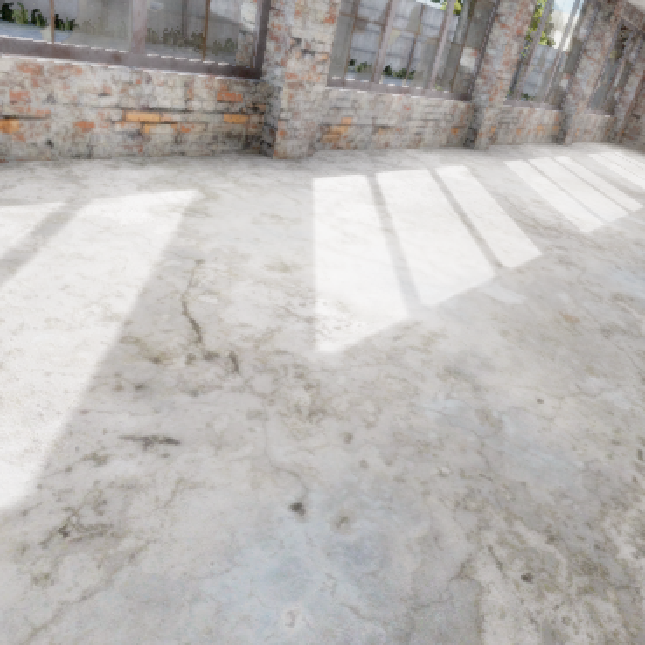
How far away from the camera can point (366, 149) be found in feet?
23.7

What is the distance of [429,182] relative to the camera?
254 inches

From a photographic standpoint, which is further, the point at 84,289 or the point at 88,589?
the point at 84,289

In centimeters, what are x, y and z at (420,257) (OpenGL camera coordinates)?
(79, 51, -433)

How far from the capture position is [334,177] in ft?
19.0

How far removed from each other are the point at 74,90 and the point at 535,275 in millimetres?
3827

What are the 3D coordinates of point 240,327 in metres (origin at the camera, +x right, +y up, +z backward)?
(-0.40, -0.02, -2.99)

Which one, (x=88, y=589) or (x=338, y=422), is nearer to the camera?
(x=88, y=589)

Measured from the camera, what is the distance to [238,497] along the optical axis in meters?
2.04

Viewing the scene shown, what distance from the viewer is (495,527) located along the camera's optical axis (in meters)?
2.08

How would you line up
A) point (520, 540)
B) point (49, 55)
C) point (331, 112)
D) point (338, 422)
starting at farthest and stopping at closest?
point (331, 112) > point (49, 55) > point (338, 422) > point (520, 540)

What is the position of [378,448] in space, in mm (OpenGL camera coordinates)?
(250, -530, -2363)

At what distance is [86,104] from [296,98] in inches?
78.8

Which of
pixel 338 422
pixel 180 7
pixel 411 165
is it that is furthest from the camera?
pixel 180 7

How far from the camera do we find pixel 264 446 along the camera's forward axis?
7.46ft

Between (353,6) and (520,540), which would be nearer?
(520,540)

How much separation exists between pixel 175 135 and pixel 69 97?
951 millimetres

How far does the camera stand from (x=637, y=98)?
15.0 meters

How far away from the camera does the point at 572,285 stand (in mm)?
4478

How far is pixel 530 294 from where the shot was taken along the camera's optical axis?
4.13 m

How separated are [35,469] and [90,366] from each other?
0.59 meters

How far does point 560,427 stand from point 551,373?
20.9 inches

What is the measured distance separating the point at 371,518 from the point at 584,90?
40.9 feet
